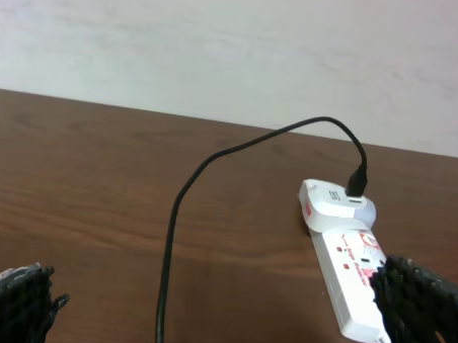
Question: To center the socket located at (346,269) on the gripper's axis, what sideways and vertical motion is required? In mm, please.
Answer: Shift 126 millimeters right and 134 millimeters down.

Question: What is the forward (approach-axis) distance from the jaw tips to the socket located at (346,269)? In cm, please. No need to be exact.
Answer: Looks like 16 centimeters.

